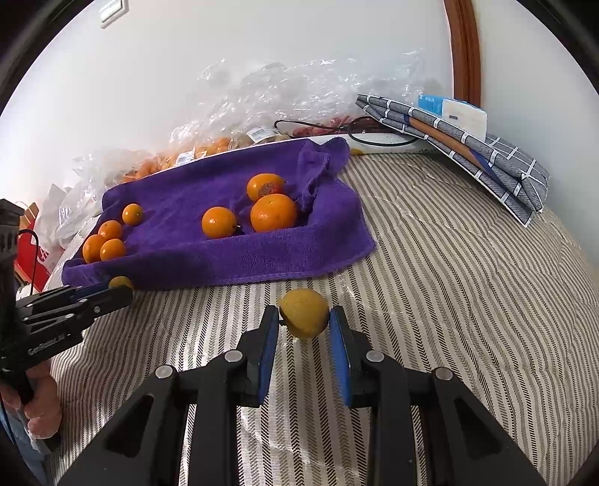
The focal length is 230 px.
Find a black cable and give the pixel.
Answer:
(377, 144)

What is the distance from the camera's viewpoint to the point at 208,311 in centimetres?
16.1

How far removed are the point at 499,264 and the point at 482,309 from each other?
0.057 metres

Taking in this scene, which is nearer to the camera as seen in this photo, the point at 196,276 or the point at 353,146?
the point at 196,276

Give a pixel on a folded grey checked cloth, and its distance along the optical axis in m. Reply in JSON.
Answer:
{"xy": [468, 150], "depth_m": 0.200}

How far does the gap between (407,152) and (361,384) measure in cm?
34.8

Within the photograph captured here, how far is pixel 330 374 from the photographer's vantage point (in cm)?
11.9

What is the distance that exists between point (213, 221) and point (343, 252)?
117mm

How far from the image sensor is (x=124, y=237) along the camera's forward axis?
25.5 cm

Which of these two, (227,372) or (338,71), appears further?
(338,71)

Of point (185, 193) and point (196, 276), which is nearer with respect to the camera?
point (196, 276)

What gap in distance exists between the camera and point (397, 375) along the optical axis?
0.066 metres

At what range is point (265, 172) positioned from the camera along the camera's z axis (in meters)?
0.296

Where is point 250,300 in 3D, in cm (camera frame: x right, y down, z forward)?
(-3.9, 3.4, 16.4)

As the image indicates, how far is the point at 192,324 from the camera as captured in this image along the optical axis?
6.02 inches

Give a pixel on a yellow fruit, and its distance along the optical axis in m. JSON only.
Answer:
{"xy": [305, 310], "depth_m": 0.117}

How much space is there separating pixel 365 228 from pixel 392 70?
419 mm

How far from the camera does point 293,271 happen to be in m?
0.159

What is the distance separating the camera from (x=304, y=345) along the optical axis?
0.438 ft

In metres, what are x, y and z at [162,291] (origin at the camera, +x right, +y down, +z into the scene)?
(-0.129, 0.035, 0.181)

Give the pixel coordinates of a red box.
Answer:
[26,251]
